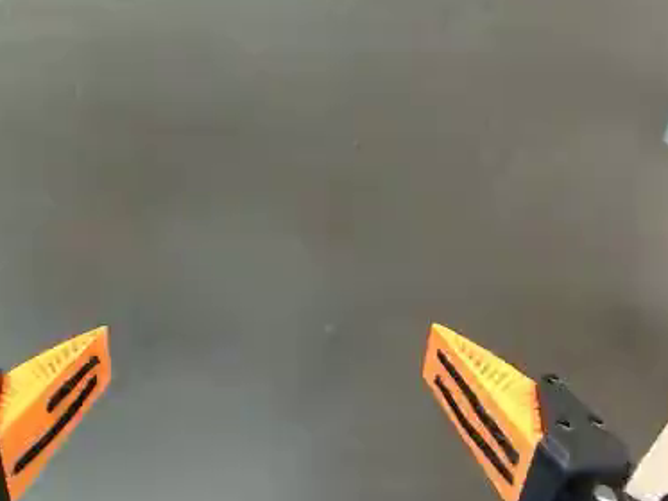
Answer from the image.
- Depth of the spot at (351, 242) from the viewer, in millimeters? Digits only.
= 215
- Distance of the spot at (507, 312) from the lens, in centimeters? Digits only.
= 28.2
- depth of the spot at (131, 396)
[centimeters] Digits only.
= 21.1
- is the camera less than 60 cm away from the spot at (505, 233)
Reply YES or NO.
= YES
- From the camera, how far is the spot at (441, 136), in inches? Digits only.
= 8.1
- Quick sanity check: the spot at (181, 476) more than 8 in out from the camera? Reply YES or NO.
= YES
